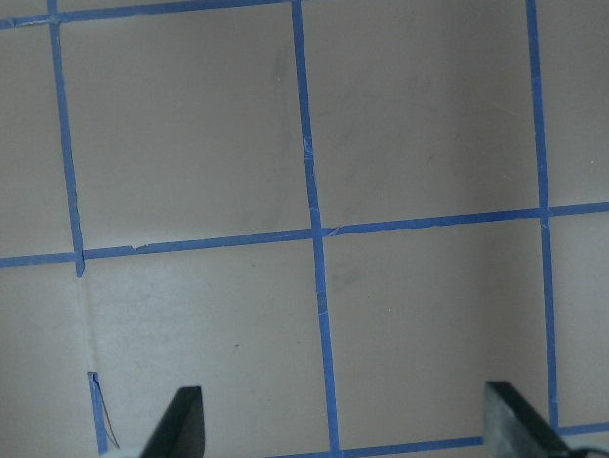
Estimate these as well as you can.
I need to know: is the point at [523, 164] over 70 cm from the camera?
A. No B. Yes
A. No

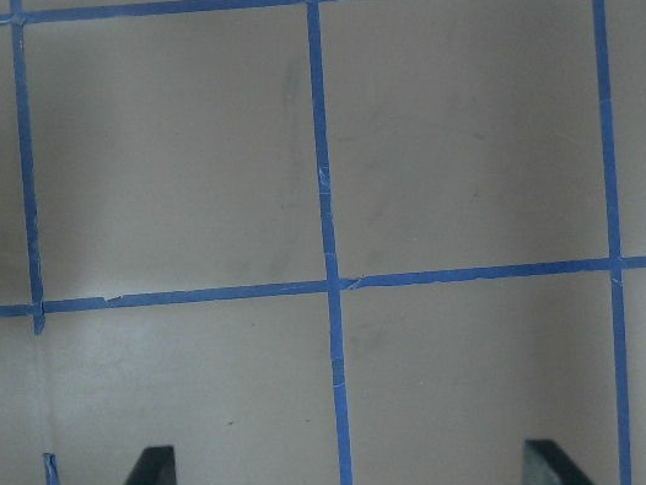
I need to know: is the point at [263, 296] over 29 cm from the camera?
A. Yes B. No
A. Yes

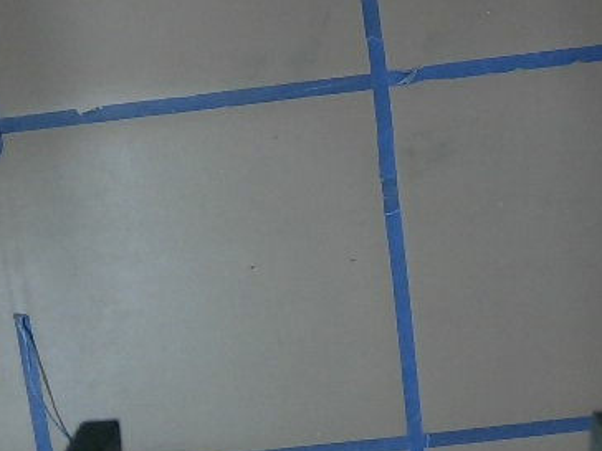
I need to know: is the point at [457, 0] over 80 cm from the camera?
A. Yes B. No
B. No

